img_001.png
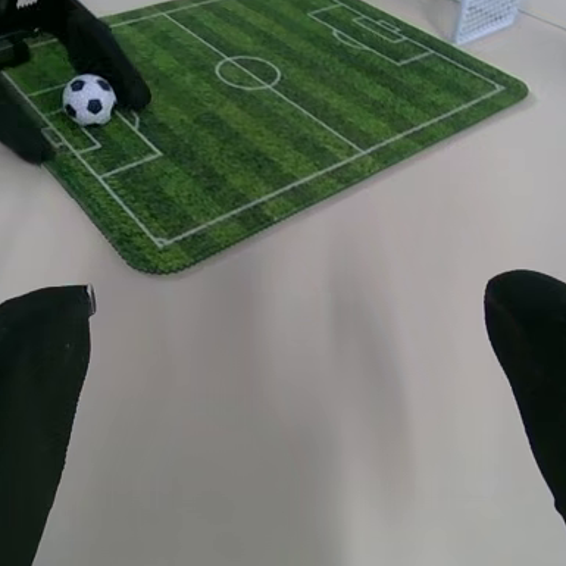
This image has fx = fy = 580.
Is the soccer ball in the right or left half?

left

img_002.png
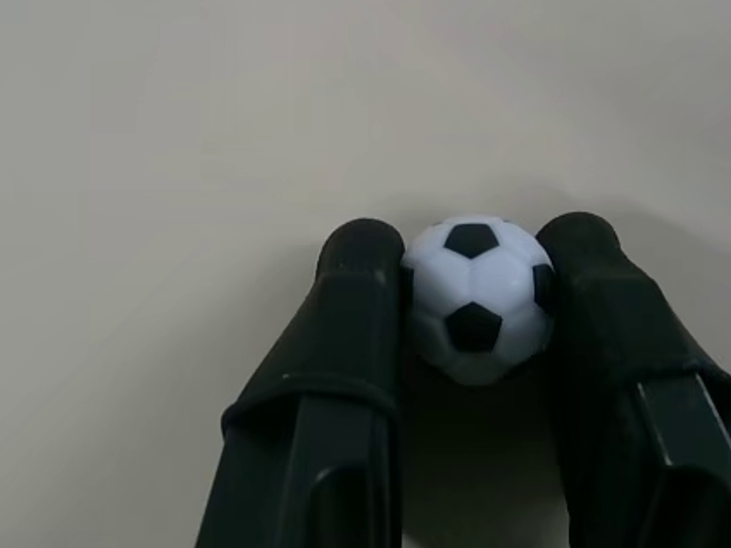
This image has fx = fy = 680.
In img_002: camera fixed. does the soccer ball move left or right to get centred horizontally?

left

